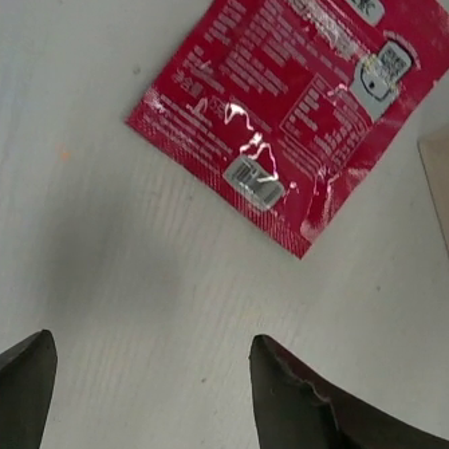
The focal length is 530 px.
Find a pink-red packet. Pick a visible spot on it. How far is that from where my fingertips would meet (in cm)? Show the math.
Where the fingertips would meet: at (151, 347), depth ~ 14.9 cm
Pink-red packet: at (311, 59), depth ~ 19.4 cm
Forward = object depth - fingertip depth = 19.4 - 14.9 = 4.5 cm
Right of the fingertips ~ 5.8 cm
Down from the fingertips ~ -10.2 cm
Total distance = sqrt(forward**2 + right**2 + down**2) = sqrt(4.5**2 + 5.8**2 + (-10.2)**2) = 12.6 cm
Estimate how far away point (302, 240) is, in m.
0.213
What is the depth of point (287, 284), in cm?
22.0
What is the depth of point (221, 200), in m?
0.206
